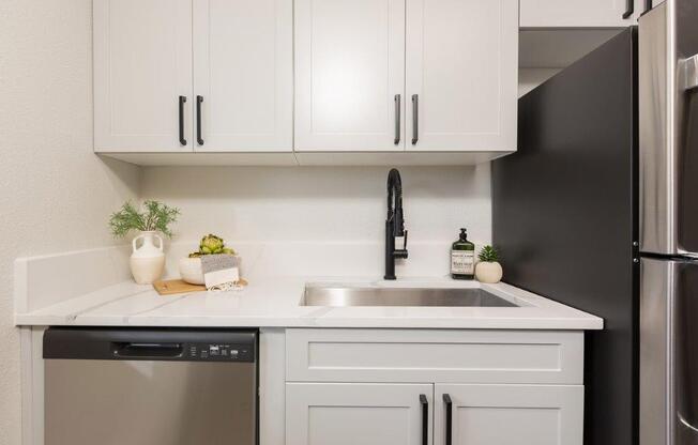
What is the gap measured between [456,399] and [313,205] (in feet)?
3.25

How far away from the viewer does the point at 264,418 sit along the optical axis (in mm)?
1028

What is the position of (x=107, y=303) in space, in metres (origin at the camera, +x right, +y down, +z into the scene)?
(-0.77, 0.26, 1.15)

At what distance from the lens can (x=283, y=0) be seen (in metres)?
1.30

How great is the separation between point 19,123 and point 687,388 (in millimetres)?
1811

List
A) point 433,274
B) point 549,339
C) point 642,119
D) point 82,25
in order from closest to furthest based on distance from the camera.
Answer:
point 642,119
point 549,339
point 82,25
point 433,274

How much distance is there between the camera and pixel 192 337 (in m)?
1.00

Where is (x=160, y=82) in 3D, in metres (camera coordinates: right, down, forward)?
(-0.69, -0.51, 1.31)

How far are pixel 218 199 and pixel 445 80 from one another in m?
1.10

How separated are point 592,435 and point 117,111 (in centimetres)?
187

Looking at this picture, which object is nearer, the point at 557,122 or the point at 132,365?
the point at 132,365

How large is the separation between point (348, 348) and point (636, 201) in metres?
0.83

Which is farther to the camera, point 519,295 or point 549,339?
point 519,295

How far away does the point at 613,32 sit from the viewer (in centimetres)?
131

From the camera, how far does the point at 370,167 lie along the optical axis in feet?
5.48

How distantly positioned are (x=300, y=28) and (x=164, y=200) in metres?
0.97

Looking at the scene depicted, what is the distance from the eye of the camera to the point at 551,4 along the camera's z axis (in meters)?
1.29

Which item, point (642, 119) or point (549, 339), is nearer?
point (642, 119)

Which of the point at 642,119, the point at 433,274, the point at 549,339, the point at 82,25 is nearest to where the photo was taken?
the point at 642,119

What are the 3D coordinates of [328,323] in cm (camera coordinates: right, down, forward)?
(-6, 29, 101)

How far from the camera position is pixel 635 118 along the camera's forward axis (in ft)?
2.86

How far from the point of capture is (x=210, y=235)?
58.9 inches

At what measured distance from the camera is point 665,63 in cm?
81
